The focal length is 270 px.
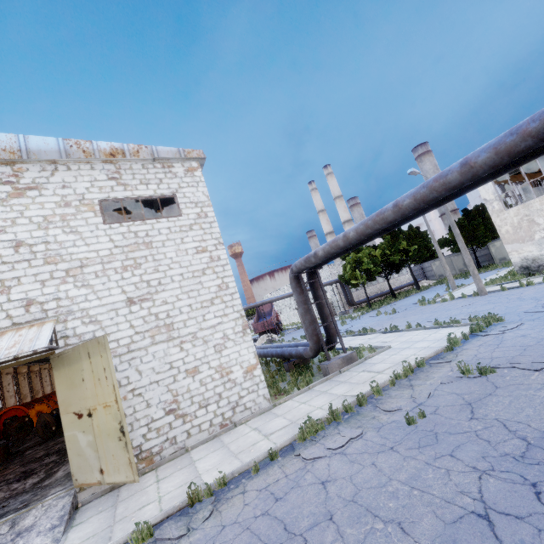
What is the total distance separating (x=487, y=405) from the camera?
610cm

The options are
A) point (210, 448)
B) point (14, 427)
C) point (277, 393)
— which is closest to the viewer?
point (210, 448)

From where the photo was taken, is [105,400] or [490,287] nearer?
[105,400]

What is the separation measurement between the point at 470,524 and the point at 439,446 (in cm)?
178

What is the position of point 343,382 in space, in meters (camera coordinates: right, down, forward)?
(2.81, 4.34, 10.65)

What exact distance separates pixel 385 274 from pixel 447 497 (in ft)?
122

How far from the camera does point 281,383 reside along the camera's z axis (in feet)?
44.2

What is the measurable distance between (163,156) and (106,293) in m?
6.08

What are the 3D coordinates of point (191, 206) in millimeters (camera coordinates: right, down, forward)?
(-3468, -2844, 11742)

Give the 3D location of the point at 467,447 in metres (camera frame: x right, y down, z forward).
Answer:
(3.59, 3.21, 4.98)

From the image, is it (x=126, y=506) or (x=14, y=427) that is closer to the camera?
(x=126, y=506)

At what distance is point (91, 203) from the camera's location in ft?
33.2

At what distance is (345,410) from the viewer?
26.1 feet

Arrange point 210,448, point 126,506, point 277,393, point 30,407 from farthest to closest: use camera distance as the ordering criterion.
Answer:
point 30,407, point 277,393, point 210,448, point 126,506

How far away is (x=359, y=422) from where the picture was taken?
7.14 m

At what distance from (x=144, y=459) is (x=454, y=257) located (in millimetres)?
48516

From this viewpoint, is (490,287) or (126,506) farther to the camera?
(490,287)

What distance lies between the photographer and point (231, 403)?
33.7 feet

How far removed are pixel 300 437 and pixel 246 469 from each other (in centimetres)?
151

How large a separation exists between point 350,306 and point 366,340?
80.7ft

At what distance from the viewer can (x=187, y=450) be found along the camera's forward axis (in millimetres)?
8852

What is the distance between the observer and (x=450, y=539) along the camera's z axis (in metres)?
3.46

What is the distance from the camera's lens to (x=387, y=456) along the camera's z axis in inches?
214
